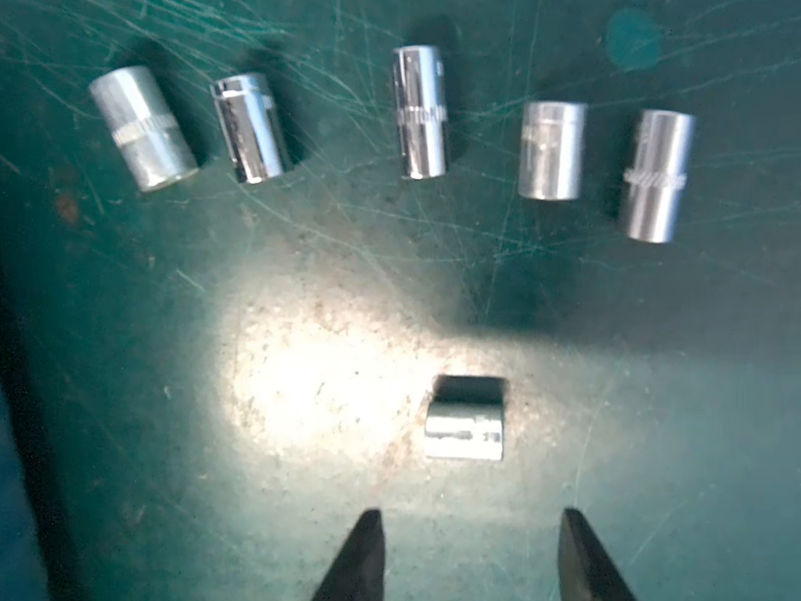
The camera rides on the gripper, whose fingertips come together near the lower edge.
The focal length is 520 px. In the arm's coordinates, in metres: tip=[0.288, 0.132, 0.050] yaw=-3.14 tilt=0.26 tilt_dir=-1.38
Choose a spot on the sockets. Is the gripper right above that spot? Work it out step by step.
Sockets: at (422, 110)
Spot straight below the gripper: (465, 464)
Error right in the picture ≈ -0.010 m
Error up in the picture ≈ 0.077 m
Picture right, in the arm's axes = (cos(yaw), sin(yaw)) = (cos(-3.14), sin(-3.14)) = (-1.000, -0.002)
Picture up, in the arm's axes = (-sin(yaw), cos(yaw)) = (0.002, -1.000)
Move = error right × picture right + error up × picture up = -0.010 × (-1.000, -0.002) + 0.077 × (0.002, -1.000) = (0.010, -0.077) m
New position = tip + move = (0.288, 0.132) + (0.010, -0.077) = (0.298, 0.055) m
Length of the move = √(0.010² + (-0.077)²) = 0.078 m
Lined up (within 0.02 m)? 0.078 ≥ 0.02, so no
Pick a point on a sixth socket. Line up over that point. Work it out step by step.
Sixth socket: at (463, 429)
Spot straight below the gripper: (465, 464)
Error right in the picture ≈ 0.000 m
Error up in the picture ≈ 0.008 m
Picture right, in the arm's axes = (cos(yaw), sin(yaw)) = (cos(-3.14), sin(-3.14)) = (-1.000, -0.002)
Picture up, in the arm's axes = (-sin(yaw), cos(yaw)) = (0.002, -1.000)
Move = error right × picture right + error up × picture up = 0.000 × (-1.000, -0.002) + 0.008 × (0.002, -1.000) = (0.000, -0.008) m
New position = tip + move = (0.288, 0.132) + (0.000, -0.008) = (0.288, 0.124) m
Length of the move = √(0.000² + (-0.008)²) = 0.008 m
Already lined up (within 0.02 m)? 0.008 < 0.02, so yes
